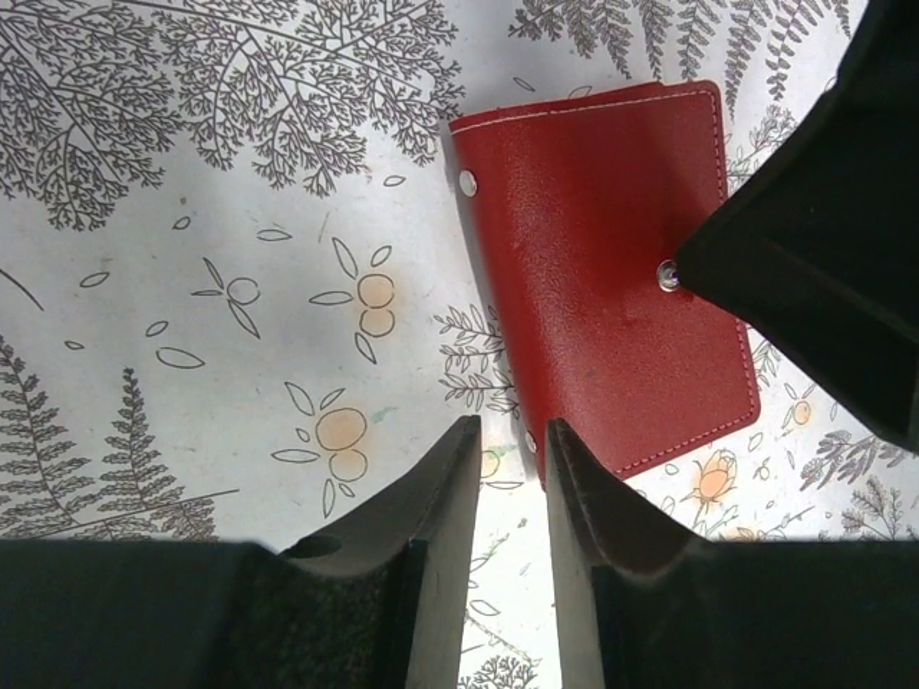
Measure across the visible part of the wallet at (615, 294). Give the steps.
Actual span ≈ 10.3 cm
Edge pixels: (582, 98), (645, 468)
Span in the image = √((645 − 582)² + (468 − 98)²) = 375 px
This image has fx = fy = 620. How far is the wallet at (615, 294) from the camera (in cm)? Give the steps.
Depth = focal length × actual span ÷ span in the image = 620 × 10.3 ÷ 375 = 17.0 cm
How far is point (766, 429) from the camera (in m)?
0.23
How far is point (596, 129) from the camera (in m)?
0.16
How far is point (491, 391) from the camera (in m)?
0.18
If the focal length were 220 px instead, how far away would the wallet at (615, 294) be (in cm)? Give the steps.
Depth = focal length × actual span ÷ span in the image = 220 × 10.3 ÷ 375 = 6.0 cm
